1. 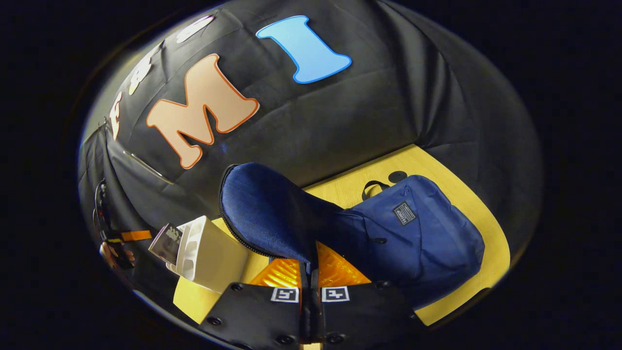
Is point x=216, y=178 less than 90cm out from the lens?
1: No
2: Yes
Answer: 2
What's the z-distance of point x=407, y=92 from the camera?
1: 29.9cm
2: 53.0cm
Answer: 1
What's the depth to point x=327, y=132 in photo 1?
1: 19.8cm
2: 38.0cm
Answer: 2
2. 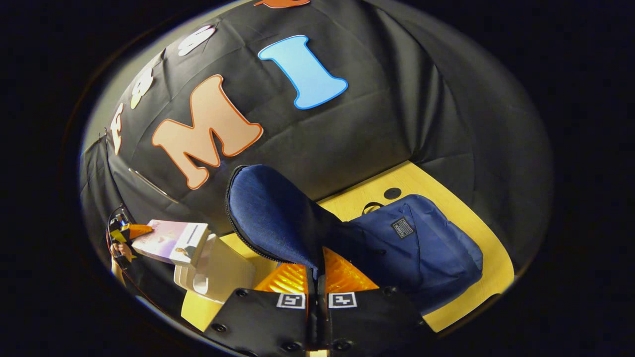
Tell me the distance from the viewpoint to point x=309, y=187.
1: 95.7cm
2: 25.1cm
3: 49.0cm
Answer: 3
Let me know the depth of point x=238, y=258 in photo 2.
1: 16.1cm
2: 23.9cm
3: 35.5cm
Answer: 3
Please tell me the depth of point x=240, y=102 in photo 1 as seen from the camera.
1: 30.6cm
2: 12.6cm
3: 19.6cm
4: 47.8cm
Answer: 1
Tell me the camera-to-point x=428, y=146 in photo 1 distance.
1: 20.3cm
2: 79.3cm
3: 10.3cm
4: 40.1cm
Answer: 4
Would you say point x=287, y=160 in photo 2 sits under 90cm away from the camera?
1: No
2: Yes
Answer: 2
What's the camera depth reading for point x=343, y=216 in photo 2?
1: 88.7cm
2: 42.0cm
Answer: 2
